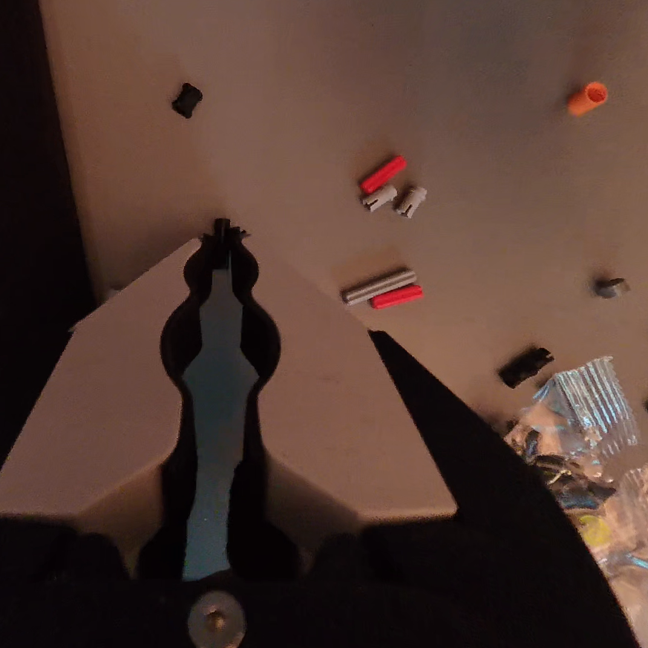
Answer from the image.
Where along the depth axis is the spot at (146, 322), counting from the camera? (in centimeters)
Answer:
Around 9.1 cm
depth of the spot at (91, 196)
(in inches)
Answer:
Around 5.4 in
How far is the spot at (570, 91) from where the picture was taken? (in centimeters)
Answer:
Around 17.8 cm
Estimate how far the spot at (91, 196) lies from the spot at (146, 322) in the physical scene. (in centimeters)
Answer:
Around 7.2 cm
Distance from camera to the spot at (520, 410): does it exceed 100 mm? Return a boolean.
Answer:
True
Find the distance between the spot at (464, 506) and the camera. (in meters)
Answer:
Around 0.072 m
